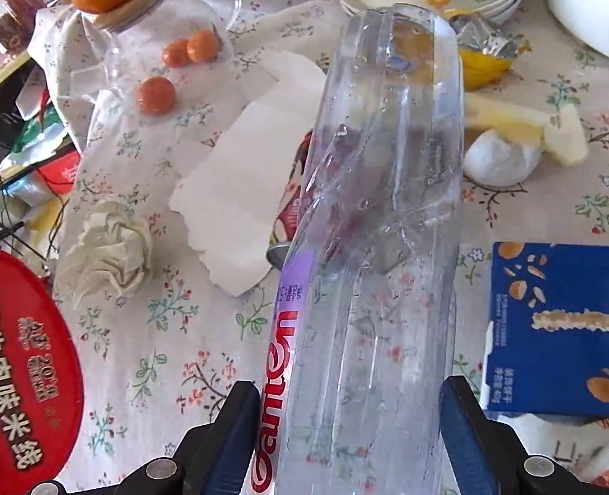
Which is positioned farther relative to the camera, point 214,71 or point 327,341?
point 214,71

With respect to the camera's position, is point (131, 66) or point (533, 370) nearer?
point (533, 370)

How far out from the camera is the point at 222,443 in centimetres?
8.0

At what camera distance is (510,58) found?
0.854 ft

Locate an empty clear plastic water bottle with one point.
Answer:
(371,256)

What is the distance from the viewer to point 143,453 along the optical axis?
10.00 inches

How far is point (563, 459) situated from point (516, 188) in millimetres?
171

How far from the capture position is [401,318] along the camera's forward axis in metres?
0.103

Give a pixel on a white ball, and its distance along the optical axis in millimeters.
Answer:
[503, 158], 216 millimeters

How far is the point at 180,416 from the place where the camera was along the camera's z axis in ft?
0.848

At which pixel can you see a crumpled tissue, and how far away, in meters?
(107, 248), 0.292 meters

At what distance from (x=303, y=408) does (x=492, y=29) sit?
0.314 m

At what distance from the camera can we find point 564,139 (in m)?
0.228

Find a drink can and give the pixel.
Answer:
[290,211]

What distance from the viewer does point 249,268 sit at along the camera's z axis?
283 mm

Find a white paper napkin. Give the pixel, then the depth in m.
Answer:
(249, 178), 0.312 m

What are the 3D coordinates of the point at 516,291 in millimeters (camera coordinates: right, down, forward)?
(105, 21, 178)

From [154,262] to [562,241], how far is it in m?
0.311

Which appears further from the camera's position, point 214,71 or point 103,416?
point 214,71

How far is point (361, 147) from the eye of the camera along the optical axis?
0.124 m

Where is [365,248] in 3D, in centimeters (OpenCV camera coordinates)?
(1.7, 0.0, 11.0)

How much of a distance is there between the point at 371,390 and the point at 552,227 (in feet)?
0.610
